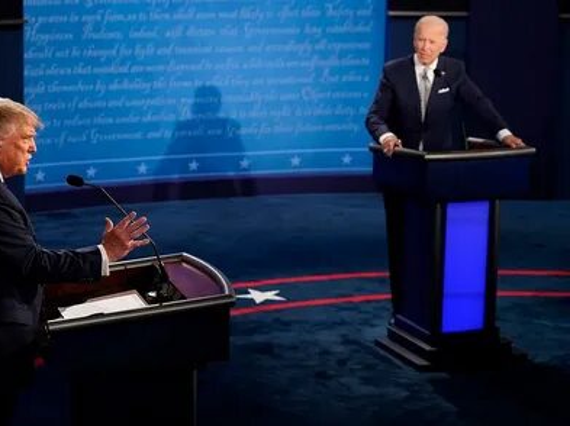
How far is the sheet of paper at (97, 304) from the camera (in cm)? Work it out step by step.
Edges: (59, 312), (142, 298)
Real size: about 26.1 cm
Size in pixels = sqrt((142 - 59)^2 + (312 - 298)^2) = 84 px
Focal length: about 1190 px
Depth = focal length * real size / size in pixels = 1190 * 26.1 / 84 = 369.8 cm
